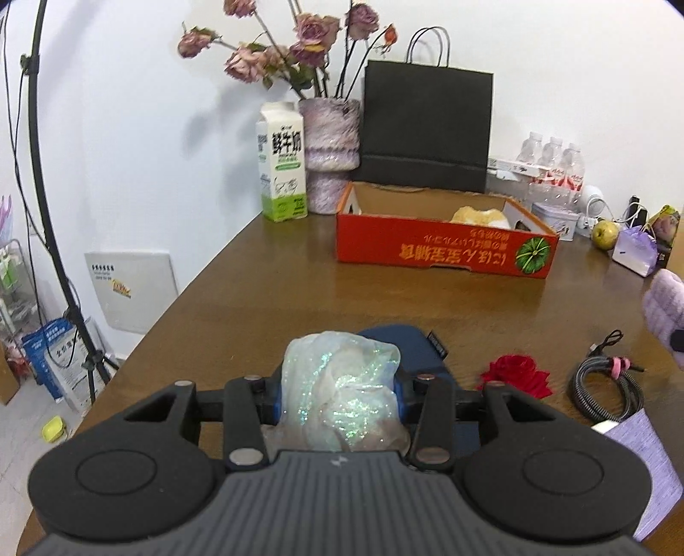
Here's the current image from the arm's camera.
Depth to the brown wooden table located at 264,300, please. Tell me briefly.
About 36.0 cm.
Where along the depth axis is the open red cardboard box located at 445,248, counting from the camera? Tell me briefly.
It's 41.6 cm away.
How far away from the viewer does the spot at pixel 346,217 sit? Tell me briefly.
That's 41.1 cm.
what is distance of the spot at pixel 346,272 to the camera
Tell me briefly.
Close to 42.3 cm.
